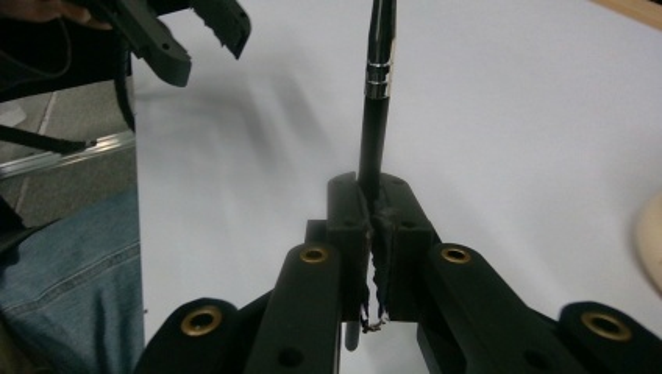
<question>In three-dimensional space, how far apart are the spot at column 306, row 41 and the spot at column 489, row 97?
A. 10cm
B. 5cm
C. 3cm
D. 20cm</question>
<answer>D</answer>
<question>Find the distance between the spot at column 306, row 41 and the camera.
A. 16cm
B. 24cm
C. 37cm
D. 10cm</question>
<answer>C</answer>
<question>Is the spot at column 489, row 97 nearer than 50cm to the camera or not?
A. Yes
B. No</question>
<answer>A</answer>
<question>Camera-to-spot at column 128, row 335 range?
A. 32cm
B. 15cm</question>
<answer>A</answer>
<question>What depth would a depth sensor at the camera report for the spot at column 384, row 201?
A. 6cm
B. 9cm</question>
<answer>B</answer>
<question>Guess how far the spot at column 636, row 239 is from the lens.
A. 20cm
B. 32cm</question>
<answer>A</answer>
<question>What is the distance between the spot at column 384, row 201 and the spot at column 617, row 164, measured point to point?
A. 55cm
B. 23cm
C. 36cm
D. 15cm</question>
<answer>B</answer>
<question>Which is nearer to us in this shot, the spot at column 617, row 164 or the spot at column 19, row 142?
A. the spot at column 617, row 164
B. the spot at column 19, row 142</question>
<answer>A</answer>
